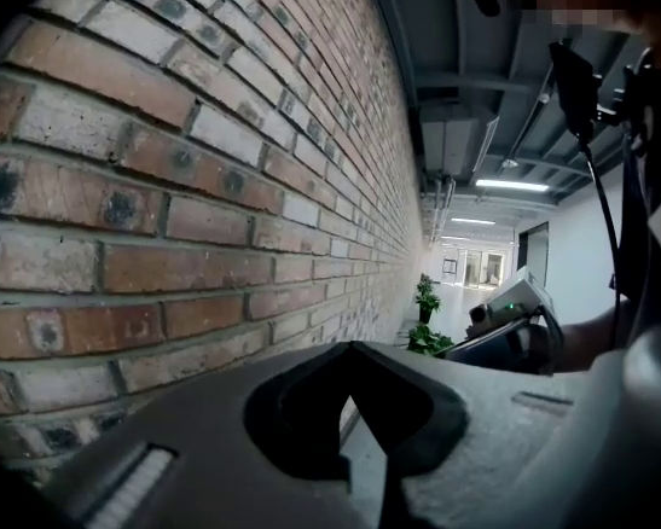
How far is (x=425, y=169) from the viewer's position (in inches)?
84.23

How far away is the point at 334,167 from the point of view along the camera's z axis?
0.440 meters

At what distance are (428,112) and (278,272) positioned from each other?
2.034m

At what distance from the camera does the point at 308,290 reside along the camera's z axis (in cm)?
42.4

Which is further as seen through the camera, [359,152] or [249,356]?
[359,152]

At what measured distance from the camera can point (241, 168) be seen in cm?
23.1

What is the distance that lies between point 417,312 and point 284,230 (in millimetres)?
3811

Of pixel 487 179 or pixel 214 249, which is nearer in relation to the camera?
pixel 214 249

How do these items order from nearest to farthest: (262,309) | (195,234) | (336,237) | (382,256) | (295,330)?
1. (195,234)
2. (262,309)
3. (295,330)
4. (336,237)
5. (382,256)

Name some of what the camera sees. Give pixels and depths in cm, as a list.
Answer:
- corridor [471, 266]: 416.9 cm

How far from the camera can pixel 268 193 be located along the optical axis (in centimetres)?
28.5

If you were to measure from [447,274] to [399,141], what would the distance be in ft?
14.862

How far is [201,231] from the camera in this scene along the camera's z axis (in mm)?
203

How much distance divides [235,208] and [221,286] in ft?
0.363

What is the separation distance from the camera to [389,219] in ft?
3.480

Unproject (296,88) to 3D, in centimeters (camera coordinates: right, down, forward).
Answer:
(-7.6, -34.3, 27.0)

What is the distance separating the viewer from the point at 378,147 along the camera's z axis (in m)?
0.724

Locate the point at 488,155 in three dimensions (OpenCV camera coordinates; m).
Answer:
(2.151, -1.502, 1.716)
